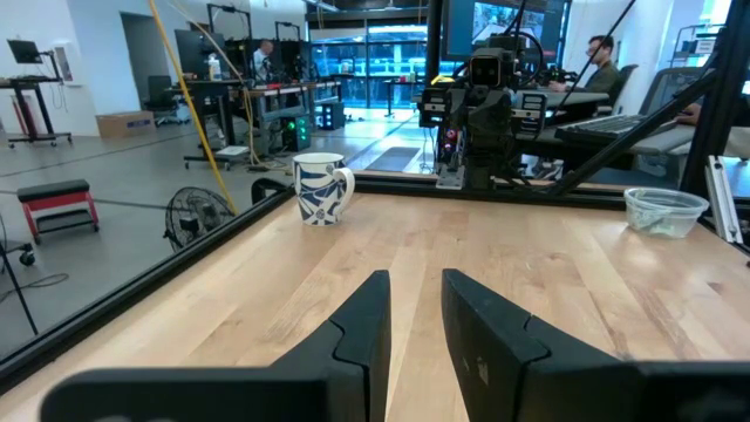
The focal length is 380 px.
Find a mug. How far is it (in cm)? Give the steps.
Position in the image: (321, 186)
Edges: (321, 153), (328, 224)
Span in pixels = √((328 - 321)² + (224 - 153)²) = 71 px
Actual span ≈ 11.6 cm
Depth = focal length · actual span / span in pixels = 380 · 11.6 / 71 = 62.1 cm
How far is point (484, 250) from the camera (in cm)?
53.9
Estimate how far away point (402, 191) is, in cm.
79.5
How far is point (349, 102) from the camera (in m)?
4.918
